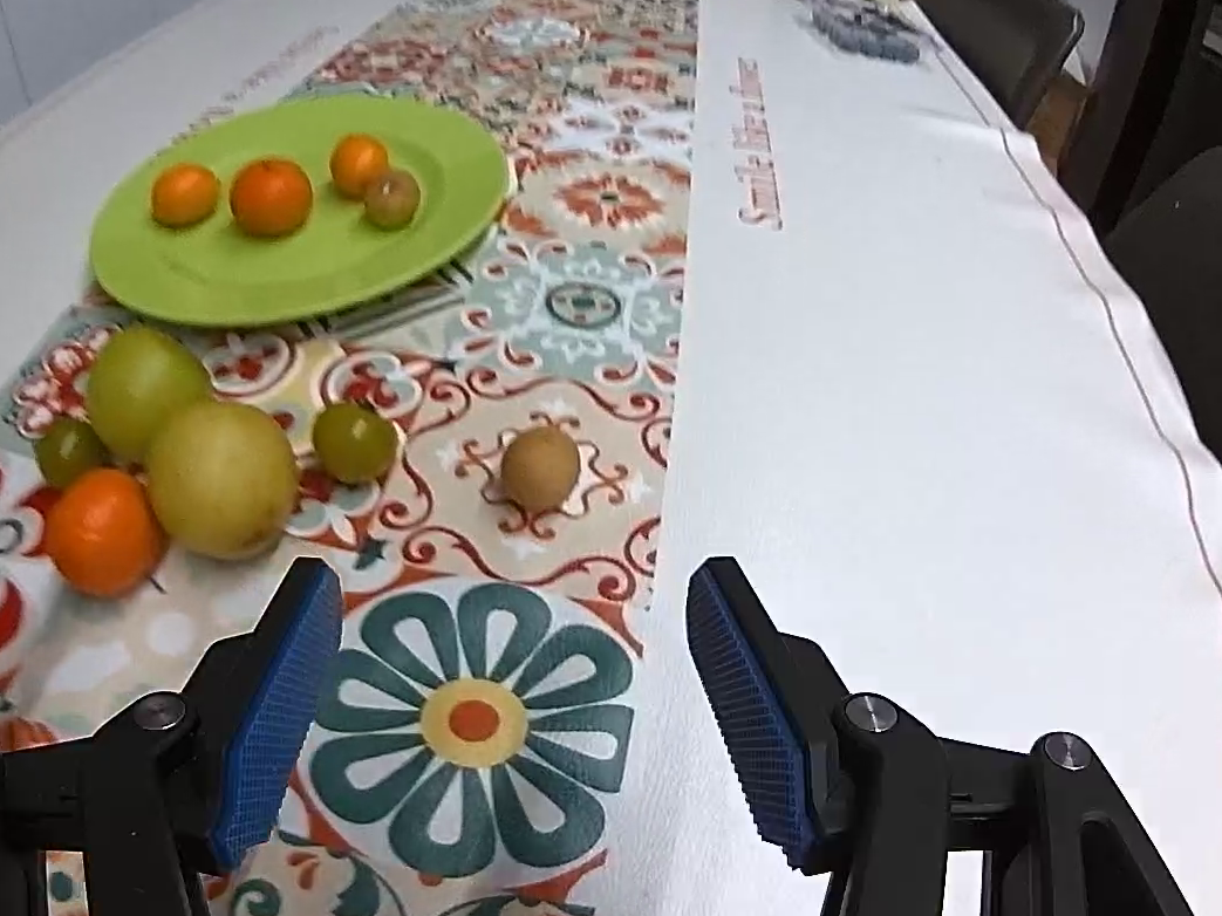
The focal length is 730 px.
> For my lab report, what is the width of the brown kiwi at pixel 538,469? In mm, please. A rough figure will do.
Around 27 millimetres.
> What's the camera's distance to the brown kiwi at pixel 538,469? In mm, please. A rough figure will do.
Around 222 millimetres.
